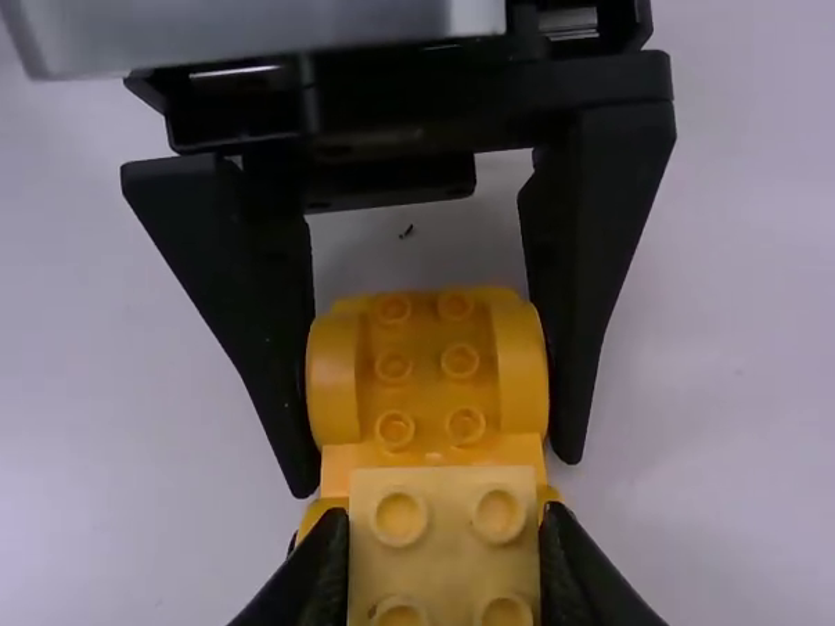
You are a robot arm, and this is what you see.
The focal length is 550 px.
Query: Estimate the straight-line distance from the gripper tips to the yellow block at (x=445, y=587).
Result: 0.010 m
